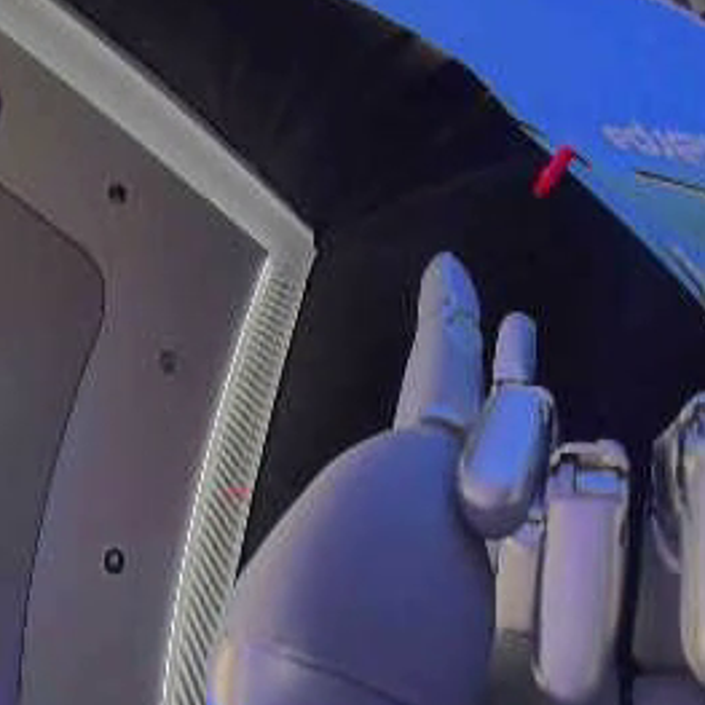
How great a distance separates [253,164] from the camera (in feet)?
5.842

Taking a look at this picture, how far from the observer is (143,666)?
3.908 feet

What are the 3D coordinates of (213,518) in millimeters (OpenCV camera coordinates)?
(-630, 560, 1494)

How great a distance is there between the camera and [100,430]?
4.009 feet

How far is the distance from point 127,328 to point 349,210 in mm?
1085

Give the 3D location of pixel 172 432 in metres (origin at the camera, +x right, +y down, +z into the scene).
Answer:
(-0.747, 0.242, 1.417)

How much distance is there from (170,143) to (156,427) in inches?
38.63

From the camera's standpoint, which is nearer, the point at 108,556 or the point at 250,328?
the point at 108,556

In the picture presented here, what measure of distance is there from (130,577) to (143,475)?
334 mm

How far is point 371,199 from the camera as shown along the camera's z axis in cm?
165.6

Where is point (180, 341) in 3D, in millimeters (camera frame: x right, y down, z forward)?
(-720, -49, 1471)

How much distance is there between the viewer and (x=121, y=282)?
1322 mm

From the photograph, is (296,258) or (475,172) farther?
(296,258)

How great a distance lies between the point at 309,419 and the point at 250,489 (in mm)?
457

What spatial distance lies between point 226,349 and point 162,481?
1.717ft

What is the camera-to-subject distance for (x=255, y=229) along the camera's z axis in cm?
175.1

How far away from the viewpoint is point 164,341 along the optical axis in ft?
4.680

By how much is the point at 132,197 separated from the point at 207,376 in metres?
0.686

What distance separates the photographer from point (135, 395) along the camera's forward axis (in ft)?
4.355

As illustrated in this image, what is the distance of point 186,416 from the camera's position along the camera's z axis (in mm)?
1460
